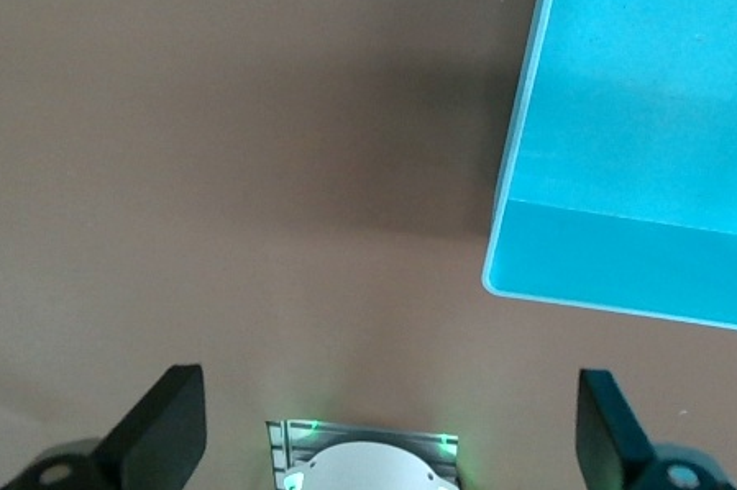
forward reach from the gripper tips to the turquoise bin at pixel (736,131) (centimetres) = 29.4
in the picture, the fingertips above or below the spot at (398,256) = below
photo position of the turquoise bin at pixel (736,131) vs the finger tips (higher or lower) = higher
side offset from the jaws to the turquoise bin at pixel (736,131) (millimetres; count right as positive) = 226
